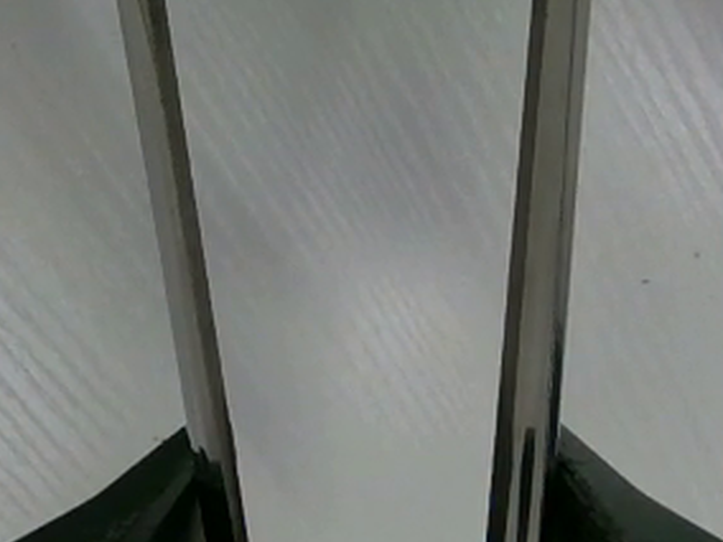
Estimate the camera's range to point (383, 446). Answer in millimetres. 230 millimetres.
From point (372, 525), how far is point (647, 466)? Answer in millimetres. Estimated: 68 millimetres.
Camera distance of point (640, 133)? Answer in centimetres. It's about 21.2 centimetres away.
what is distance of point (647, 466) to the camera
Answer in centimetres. Roughly 23.8 centimetres.
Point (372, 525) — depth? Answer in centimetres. Somewhere near 23.6 centimetres.
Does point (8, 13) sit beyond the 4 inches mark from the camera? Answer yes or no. Yes.
